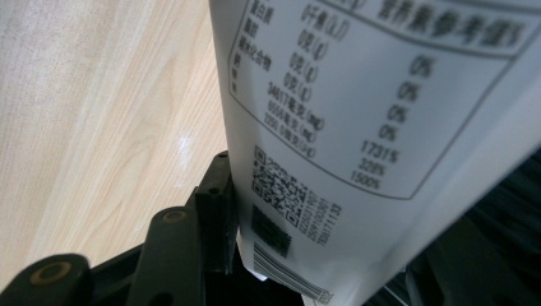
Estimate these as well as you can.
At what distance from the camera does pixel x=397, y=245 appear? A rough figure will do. about 60 mm
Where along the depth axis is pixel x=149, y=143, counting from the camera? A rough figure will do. about 254 mm
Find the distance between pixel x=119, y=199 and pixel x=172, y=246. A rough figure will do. about 248 mm
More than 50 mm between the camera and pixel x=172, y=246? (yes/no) yes
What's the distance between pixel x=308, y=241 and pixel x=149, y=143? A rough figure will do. about 222 mm
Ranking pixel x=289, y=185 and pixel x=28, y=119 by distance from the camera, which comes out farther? pixel x=28, y=119
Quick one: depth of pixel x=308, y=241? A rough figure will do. about 71 mm
